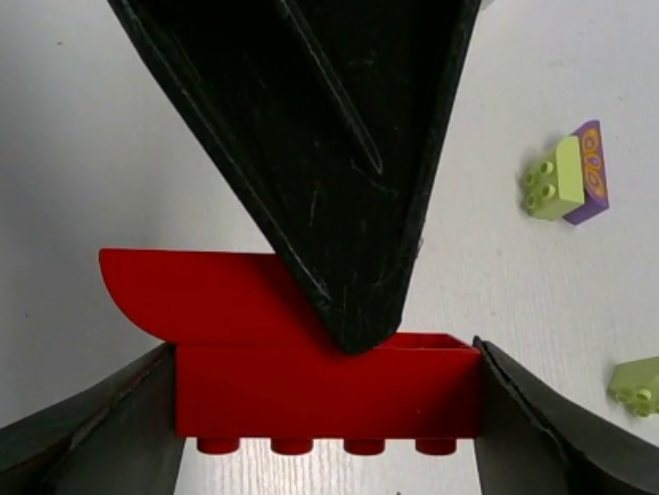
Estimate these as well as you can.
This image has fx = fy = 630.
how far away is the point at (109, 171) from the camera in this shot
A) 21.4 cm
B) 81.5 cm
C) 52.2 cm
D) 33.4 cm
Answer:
D
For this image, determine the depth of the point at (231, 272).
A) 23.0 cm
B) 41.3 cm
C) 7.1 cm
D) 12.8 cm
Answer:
D
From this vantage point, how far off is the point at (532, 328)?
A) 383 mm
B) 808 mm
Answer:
A
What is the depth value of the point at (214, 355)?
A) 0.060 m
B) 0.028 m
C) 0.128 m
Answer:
C
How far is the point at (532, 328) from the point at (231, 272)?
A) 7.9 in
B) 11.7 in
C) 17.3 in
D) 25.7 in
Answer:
B
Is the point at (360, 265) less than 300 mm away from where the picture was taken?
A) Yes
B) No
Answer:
A
